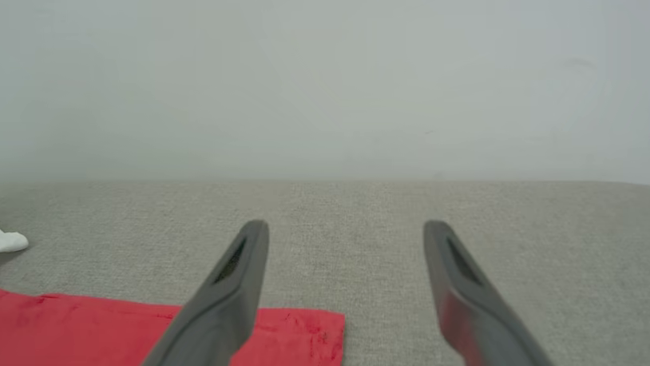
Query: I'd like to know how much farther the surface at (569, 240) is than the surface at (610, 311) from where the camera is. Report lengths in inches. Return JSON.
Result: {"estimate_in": 2.4}
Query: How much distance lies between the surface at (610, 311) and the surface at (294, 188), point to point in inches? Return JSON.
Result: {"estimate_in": 10.9}
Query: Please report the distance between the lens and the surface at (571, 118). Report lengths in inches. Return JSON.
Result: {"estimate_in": 19.1}
